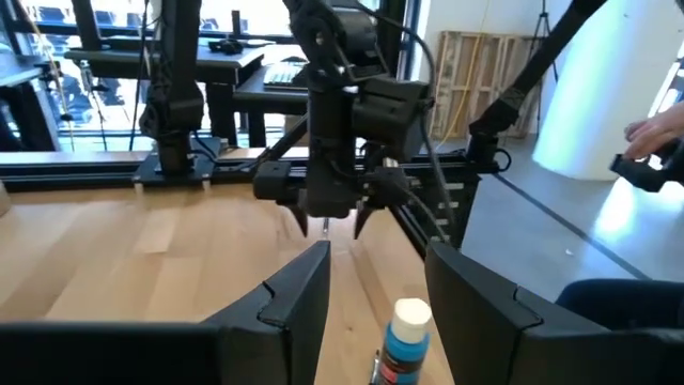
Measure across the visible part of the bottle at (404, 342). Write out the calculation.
Real span ≈ 3.2 cm
Edge pixels: (385, 338), (427, 347)
Apparent span = √((427 - 385)² + (347 - 338)²) = 43 px
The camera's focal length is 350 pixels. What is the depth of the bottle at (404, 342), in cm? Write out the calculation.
Distance from the camera = focal length × real span / apparent span = 350 × 3.2 / 43 = 26.0 cm
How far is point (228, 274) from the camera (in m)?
0.417
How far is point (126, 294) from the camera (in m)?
0.377
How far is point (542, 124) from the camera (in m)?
3.542
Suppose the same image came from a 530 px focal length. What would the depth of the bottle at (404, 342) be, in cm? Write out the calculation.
Distance from the camera = focal length × real span / apparent span = 530 × 3.2 / 43 = 39.4 cm
